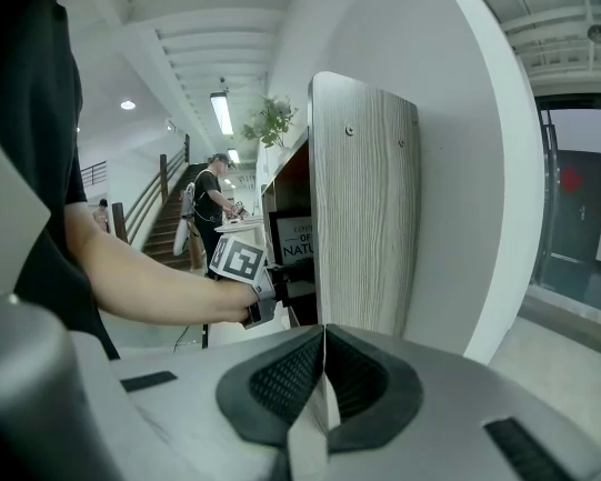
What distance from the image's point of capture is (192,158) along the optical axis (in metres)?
3.98

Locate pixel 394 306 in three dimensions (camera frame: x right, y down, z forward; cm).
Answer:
(11.4, 8.2, 17.8)

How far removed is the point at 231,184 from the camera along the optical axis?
395.7 cm

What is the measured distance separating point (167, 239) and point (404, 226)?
4696 millimetres

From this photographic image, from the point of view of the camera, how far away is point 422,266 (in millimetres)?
170

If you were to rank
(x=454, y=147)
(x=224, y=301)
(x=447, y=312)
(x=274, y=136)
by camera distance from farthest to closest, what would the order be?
(x=274, y=136) > (x=224, y=301) > (x=447, y=312) > (x=454, y=147)

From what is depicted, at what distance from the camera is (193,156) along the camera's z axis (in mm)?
3931

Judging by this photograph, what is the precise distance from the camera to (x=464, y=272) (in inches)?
4.71

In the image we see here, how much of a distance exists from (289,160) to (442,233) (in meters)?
0.20

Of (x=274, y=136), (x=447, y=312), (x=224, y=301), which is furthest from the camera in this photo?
(x=274, y=136)

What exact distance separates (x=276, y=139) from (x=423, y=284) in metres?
0.60

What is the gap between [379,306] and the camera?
0.17 m

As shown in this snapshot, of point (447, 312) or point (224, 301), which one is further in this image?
point (224, 301)

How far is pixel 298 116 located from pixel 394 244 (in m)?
0.64

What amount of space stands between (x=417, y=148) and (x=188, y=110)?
329.4 centimetres

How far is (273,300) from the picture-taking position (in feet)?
1.02

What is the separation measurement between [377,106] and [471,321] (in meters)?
0.24

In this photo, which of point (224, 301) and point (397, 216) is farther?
point (224, 301)

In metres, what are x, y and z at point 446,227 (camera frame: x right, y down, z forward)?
(0.151, -0.014, 0.137)

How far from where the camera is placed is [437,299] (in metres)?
0.15

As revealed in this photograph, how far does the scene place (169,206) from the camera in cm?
370.7

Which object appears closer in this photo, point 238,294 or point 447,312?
point 447,312

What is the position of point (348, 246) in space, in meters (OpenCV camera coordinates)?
(0.042, 0.005, 0.143)
